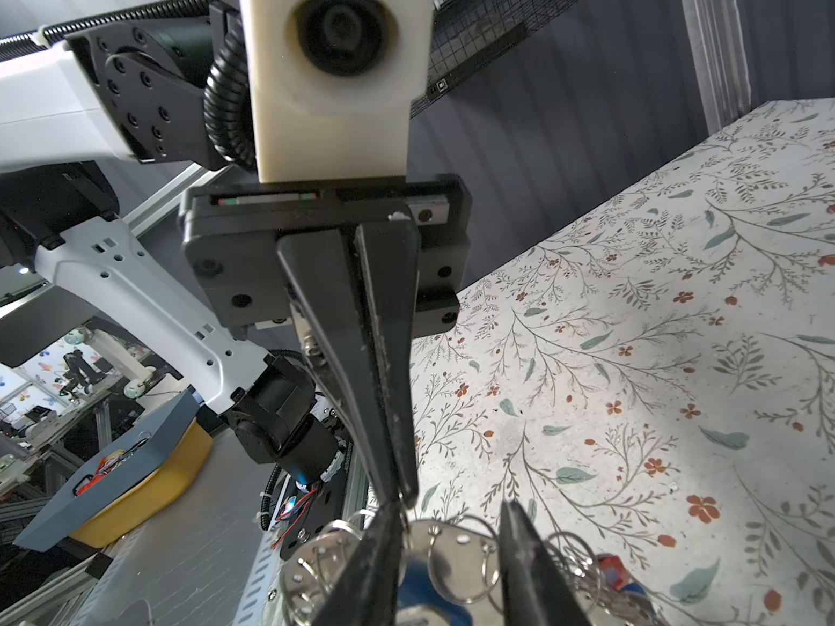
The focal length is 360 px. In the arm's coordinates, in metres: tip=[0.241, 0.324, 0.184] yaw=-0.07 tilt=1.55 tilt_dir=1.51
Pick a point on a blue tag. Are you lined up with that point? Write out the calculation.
Blue tag: at (428, 608)
Going straight down, the gripper lands at: (481, 562)
Error right in the image: about -0.015 m
Error up in the image: about -0.008 m
Image right, in the arm's axes = (cos(yaw), sin(yaw)) = (cos(-0.07), sin(-0.07)) = (0.998, -0.070)
Image up, in the arm's axes = (-sin(yaw), cos(yaw)) = (0.070, 0.998)
Move = error right * image right + error up * image up = -0.015 * (0.998, -0.070) + (-0.008) * (0.070, 0.998) = (-0.016, -0.007) m
New position = tip + move = (0.241, 0.324) + (-0.016, -0.007) = (0.225, 0.317) m
Distance to move = sqrt((-0.016)^2 + (-0.007)^2) = 0.017 m
Lined up (within 0.02 m)? 0.017 < 0.02, so yes
